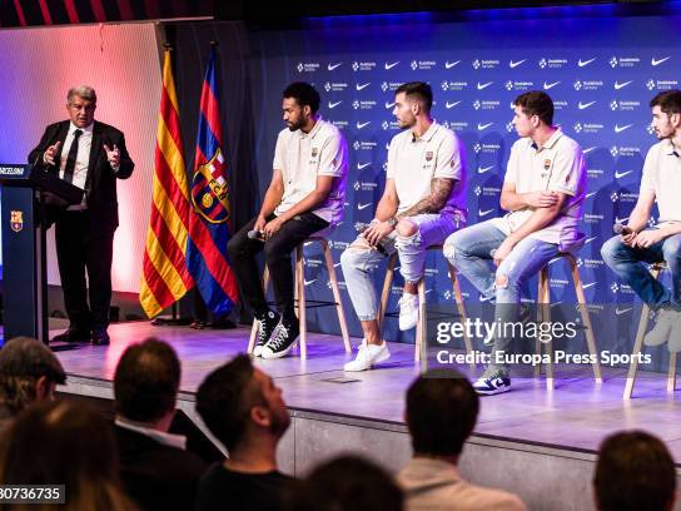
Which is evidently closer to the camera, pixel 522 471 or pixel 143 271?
pixel 522 471

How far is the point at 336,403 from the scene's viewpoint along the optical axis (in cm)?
545

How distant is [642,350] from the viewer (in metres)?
6.49

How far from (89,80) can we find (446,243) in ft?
11.9

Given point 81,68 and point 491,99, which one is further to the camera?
point 81,68

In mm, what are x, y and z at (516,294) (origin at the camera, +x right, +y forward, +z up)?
(833, 5851, -187)

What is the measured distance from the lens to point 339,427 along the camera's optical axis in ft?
16.9

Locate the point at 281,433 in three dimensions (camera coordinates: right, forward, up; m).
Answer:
(-0.13, 2.79, -0.40)

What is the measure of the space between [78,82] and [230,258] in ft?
8.35

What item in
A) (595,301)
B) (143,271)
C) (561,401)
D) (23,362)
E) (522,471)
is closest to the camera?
(23,362)

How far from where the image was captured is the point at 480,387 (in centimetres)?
580

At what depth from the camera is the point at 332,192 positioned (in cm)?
677

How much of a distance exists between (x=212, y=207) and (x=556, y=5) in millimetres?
2542

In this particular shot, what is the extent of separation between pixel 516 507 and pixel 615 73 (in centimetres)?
435

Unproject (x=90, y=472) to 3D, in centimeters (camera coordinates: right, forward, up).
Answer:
(-41, 203, -36)

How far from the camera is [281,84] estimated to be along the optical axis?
7.86 meters

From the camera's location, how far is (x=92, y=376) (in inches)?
243

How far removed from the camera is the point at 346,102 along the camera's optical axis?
299 inches

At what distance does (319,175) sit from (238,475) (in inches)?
165

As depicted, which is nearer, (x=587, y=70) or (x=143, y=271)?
(x=587, y=70)

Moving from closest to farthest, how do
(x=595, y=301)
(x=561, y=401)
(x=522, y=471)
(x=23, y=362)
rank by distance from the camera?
1. (x=23, y=362)
2. (x=522, y=471)
3. (x=561, y=401)
4. (x=595, y=301)

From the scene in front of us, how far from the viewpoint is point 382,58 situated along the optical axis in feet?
24.3

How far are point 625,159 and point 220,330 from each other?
2923 mm
